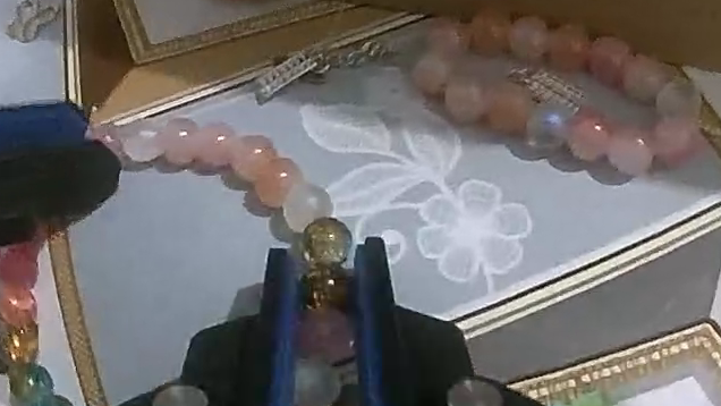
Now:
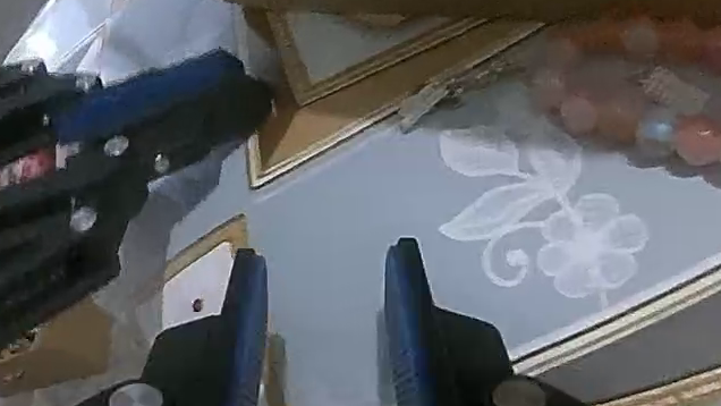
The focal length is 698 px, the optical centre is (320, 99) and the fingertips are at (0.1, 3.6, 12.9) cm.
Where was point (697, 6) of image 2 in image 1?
[584, 18]
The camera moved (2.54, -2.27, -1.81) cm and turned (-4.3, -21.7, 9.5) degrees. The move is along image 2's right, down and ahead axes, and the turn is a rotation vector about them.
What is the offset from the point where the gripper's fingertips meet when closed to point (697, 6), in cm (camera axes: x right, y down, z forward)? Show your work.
In image 1: (584, 18)
Lens distortion: too large to triangulate
Depth by eye ≈ 12.9 cm
Right of the camera ≈ 7.8 cm
Down from the camera ≈ -1.9 cm
From the fingertips = (right, down, depth) - fingertips = (7.8, -1.9, 12.9) - (0.1, 3.6, 12.9) = (7.7, -5.5, 0.0) cm
Is that point where the fingertips would close? no
